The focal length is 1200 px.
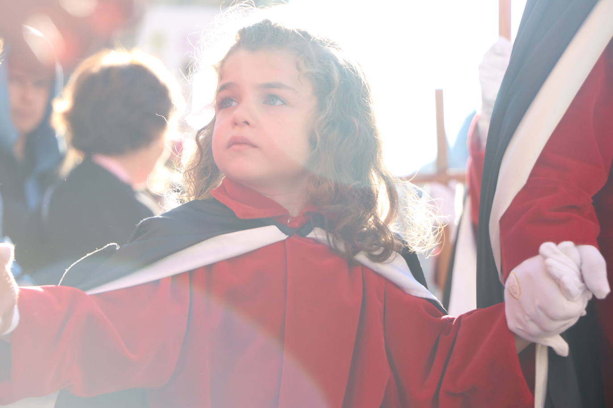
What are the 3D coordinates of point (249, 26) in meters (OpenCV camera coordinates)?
(-0.17, -0.53, 3.56)

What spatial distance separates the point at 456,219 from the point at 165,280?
3055 mm

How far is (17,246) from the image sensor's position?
5.05m

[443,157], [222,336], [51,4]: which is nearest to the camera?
[222,336]

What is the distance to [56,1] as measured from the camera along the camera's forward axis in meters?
16.1

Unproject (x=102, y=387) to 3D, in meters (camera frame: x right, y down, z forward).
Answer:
(-0.44, 0.40, 2.61)

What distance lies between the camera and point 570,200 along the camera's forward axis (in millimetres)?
2641

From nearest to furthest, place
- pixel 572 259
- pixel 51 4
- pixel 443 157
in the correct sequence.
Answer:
pixel 572 259, pixel 443 157, pixel 51 4

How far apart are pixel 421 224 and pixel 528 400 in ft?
3.96

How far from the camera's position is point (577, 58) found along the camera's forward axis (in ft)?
9.12

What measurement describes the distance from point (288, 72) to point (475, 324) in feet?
2.96

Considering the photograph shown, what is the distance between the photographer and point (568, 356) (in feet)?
9.18

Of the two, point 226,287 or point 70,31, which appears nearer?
point 226,287

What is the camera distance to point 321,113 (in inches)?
135

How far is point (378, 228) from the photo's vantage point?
3.45m

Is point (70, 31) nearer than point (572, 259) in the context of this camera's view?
No

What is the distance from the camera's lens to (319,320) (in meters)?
2.97

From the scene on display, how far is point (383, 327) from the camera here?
310 centimetres

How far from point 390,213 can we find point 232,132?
28.9 inches

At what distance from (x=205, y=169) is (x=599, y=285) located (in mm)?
1791

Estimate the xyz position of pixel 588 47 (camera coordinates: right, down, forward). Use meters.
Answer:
(0.65, -0.36, 2.77)

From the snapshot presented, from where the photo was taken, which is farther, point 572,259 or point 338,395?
point 338,395

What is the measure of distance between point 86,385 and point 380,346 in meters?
0.79
